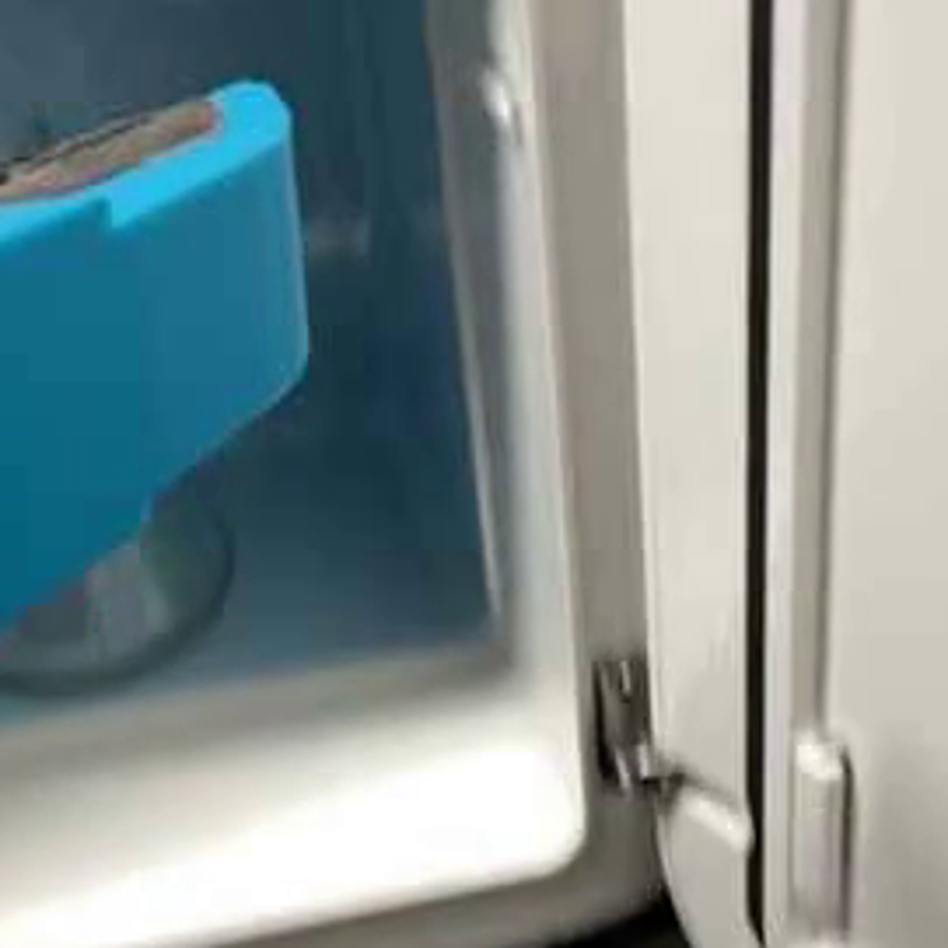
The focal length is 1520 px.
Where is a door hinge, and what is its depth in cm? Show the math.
Pixel: (634, 767)
Edge pixels: (606, 660), (644, 791)
Size in the image = sqrt((644 - 606)^2 + (791 - 660)^2) = 136 px
Actual size ≈ 2.7 cm
Distance from the camera = focal length * actual size / size in the image = 1520 * 2.7 / 136 = 30.2 cm
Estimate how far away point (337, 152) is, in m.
0.475
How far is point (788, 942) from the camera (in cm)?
29.3
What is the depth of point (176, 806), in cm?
36.7
